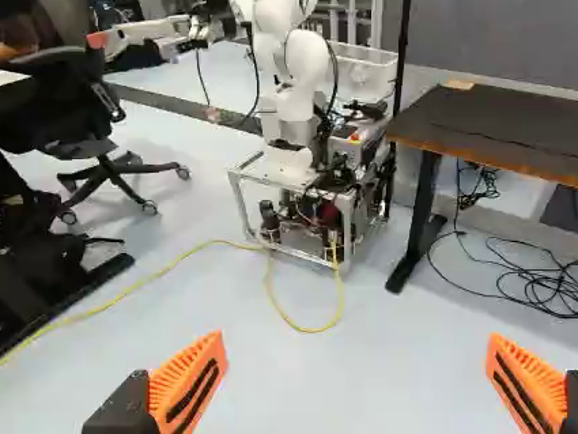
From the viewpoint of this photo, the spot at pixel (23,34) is 1243 mm away.
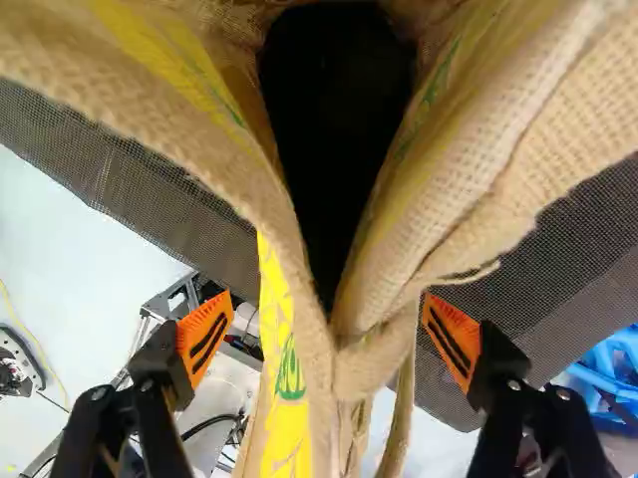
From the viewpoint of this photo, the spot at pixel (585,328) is 378 mm away.
